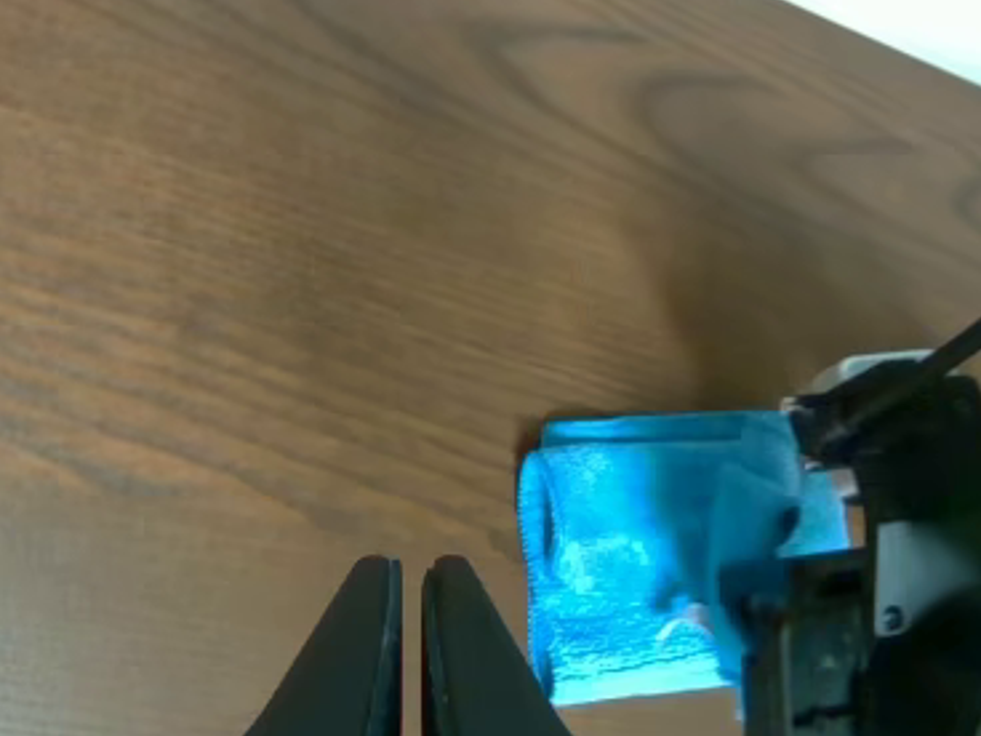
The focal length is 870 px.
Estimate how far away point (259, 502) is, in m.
0.350
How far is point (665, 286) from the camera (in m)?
0.444
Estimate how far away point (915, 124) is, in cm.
54.1
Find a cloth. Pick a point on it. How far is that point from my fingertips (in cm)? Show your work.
Where the fingertips would meet: pixel (398, 601), depth ≈ 9.5 cm
Cloth: pixel (670, 497), depth ≈ 38.2 cm
Ahead = object depth − fingertip depth = 38.2 − 9.5 = 28.7 cm
Right of the fingertips ≈ 11.7 cm
Down from the fingertips ≈ 5.6 cm
Distance = √(ahead² + right² + down²) = √(28.7² + 11.7² + 5.6²) = 31.5 cm
